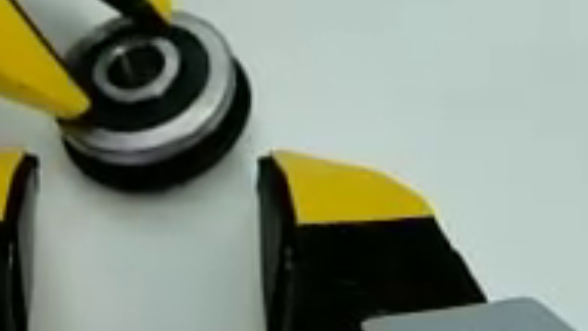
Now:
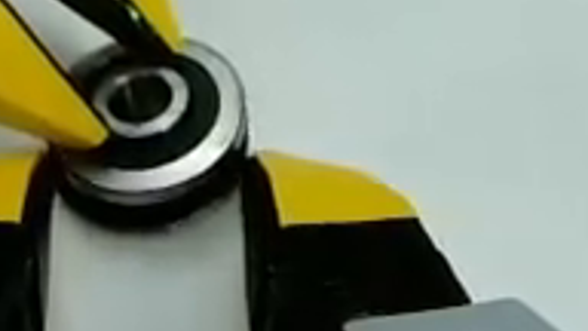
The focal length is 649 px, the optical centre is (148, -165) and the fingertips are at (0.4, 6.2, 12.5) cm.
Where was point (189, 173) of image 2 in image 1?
[180, 133]
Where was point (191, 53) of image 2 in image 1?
[183, 24]
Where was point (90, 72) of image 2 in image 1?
[92, 44]
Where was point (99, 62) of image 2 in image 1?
[101, 35]
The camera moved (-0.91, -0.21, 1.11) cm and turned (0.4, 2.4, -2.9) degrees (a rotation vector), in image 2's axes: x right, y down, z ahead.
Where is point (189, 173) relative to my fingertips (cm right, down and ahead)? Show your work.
Match in image 1: (180, 133)
Lens distortion: large, but it mostly cancels out here
Corrected for the turn = (180, 133) rotated by (-0.4, -2.4, 2.9) degrees = (138, 139)
Disparity in x = 138 - 189 = -51 px
Pixels from centre = 138 - 148 = -10 px
Depth = (focal length * move right - pixels from centre * move ahead) / disparity = (649 * (-0.91) - (-10) * 1.11) / (-51) = (-590.59 - (-11.1)) / (-51) = -579.49 / (-51) = 11.4 cm
Right of the camera ~ 0.8 cm
Down from the camera ~ 6.6 cm
Offset = (right, down, depth) - fingertips = (0.8, 6.6, 11.4) - (0.4, 6.2, 12.5) = (0.4, 0.4, -1.1) cm
Would the fingertips close on that exact spot? yes
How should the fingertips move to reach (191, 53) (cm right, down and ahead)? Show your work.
Match in image 1: (183, 24)
Lens distortion: small
Corrected for the turn = (183, 24) rotated by (-0.4, -2.4, 2.9) degrees = (146, 30)
Disparity in x = 146 - 191 = -45 px
Pixels from centre = 146 - 148 = -2 px
Depth = (focal length * move right - pixels from centre * move ahead) / disparity = (649 * (-0.91) - (-2) * 1.11) / (-45) = (-590.59 - (-2.22)) / (-45) = -588.37 / (-45) = 13.1 cm
Right of the camera ~ 0.9 cm
Down from the camera ~ 4.6 cm
Offset = (right, down, depth) - fingertips = (0.9, 4.6, 13.1) - (0.4, 6.2, 12.5) = (0.5, -1.6, 0.6) cm
Would the fingertips close on that exact spot? maybe
